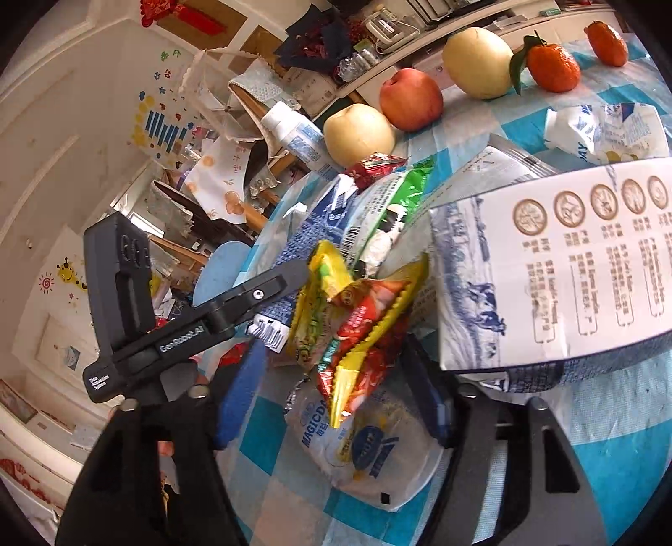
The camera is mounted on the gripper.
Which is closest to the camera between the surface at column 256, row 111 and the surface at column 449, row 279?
the surface at column 449, row 279
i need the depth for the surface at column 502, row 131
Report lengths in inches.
6.4 in
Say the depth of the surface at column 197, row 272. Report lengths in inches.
78.8 in
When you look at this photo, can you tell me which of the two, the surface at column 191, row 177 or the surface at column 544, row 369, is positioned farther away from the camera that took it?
the surface at column 191, row 177
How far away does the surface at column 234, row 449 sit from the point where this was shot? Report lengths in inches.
7.7 in
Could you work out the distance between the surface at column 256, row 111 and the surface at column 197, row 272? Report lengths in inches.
57.2 in
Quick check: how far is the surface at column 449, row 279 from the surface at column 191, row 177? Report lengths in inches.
57.6 in
